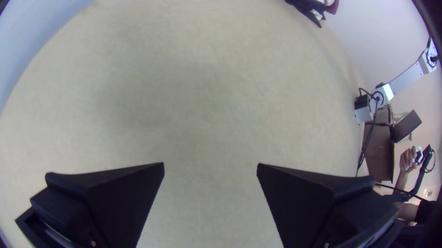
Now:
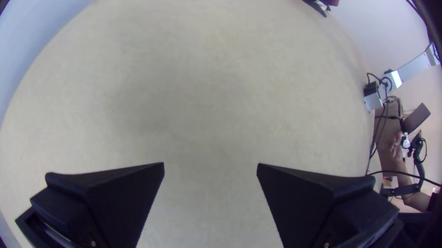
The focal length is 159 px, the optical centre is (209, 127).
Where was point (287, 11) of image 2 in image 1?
[283, 23]
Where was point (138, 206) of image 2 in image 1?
on the gripper
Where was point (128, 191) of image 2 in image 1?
on the gripper
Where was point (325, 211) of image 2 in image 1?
on the gripper
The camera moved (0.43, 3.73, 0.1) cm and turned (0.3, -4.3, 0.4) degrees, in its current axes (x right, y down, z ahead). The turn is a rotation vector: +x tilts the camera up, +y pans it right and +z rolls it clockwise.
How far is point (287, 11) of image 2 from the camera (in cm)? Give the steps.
Match in image 1: (283, 23)
Lens distortion: too large to triangulate
Depth ≈ 27.8 cm
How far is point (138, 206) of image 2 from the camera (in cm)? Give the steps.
Match in image 1: it moves with the camera, so can't triangulate
Depth ≈ 7.0 cm
